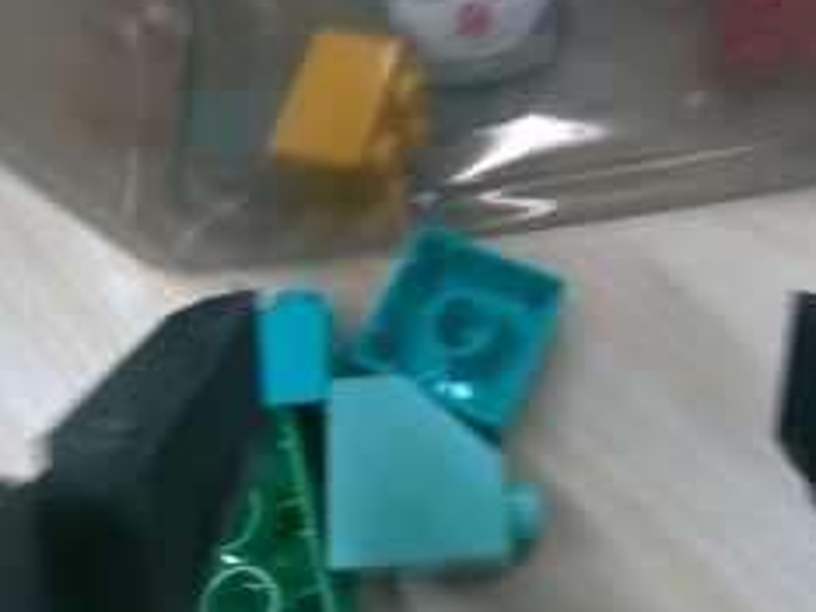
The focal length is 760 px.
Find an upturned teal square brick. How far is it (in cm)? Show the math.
Pixel: (460, 326)
Edges: (387, 290), (538, 364)
Size in pixels = sqrt((538 - 387)^2 + (364 - 290)^2) = 168 px
Physical size ≈ 3.3 cm
Depth = focal length * physical size / size in pixels = 760 * 3.3 / 168 = 14.9 cm
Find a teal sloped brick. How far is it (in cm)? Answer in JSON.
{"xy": [418, 484], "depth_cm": 12.5}
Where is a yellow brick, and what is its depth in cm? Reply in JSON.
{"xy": [348, 113], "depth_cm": 15.0}
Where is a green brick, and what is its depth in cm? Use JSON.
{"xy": [260, 592], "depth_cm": 13.5}
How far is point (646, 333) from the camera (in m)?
0.165
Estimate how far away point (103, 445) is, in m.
0.063
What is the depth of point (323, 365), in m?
0.135
